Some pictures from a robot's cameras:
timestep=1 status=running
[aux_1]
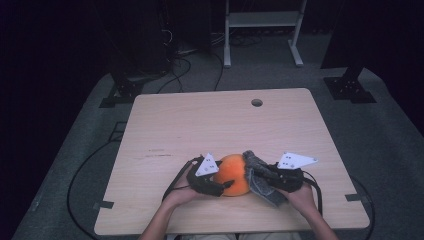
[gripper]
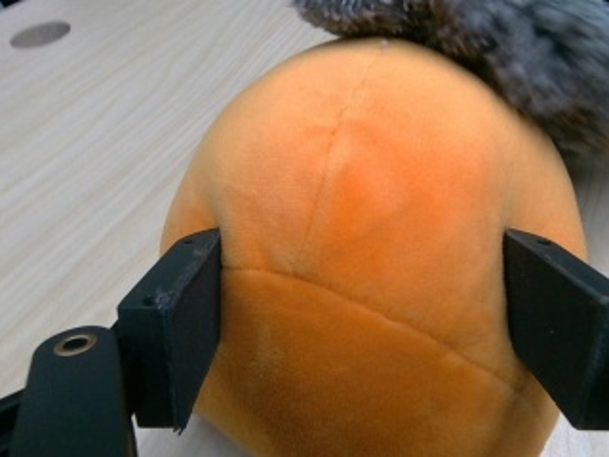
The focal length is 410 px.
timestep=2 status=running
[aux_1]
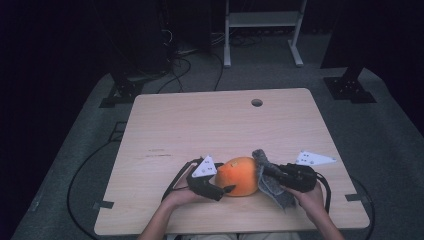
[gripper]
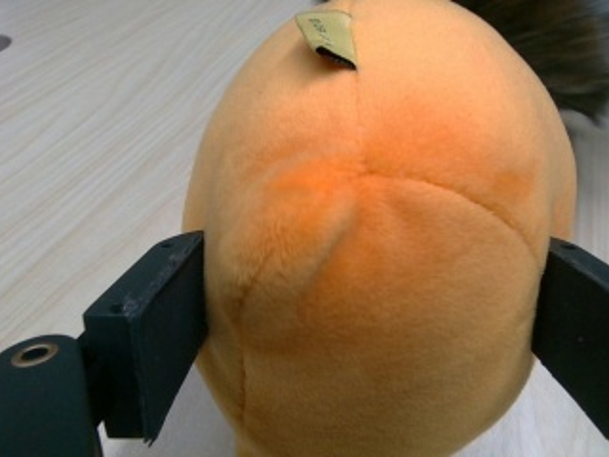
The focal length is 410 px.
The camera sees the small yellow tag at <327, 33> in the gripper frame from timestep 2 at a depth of 7.4 cm.
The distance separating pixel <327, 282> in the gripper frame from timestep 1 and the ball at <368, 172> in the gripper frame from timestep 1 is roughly 2.3 cm.
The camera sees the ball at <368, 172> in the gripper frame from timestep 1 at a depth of 8.0 cm.
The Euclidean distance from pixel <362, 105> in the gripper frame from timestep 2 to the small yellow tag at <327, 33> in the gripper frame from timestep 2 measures 1.7 cm.
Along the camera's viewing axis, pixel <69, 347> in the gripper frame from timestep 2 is 6.2 cm out.
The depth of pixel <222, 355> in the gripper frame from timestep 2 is 7.8 cm.
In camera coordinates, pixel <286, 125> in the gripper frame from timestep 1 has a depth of 8.8 cm.
